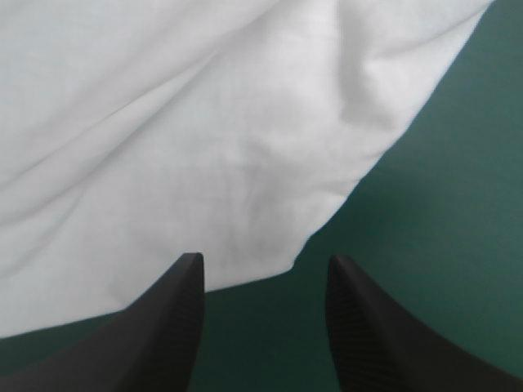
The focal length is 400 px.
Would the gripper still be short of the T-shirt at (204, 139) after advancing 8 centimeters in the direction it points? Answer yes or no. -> No
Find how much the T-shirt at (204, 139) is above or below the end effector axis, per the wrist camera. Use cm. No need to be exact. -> Shift 3 centimeters up to line up.
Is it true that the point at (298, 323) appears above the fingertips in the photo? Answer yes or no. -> No.
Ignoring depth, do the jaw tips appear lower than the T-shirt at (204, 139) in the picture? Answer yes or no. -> Yes.
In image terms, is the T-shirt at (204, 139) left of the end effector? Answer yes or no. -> Yes
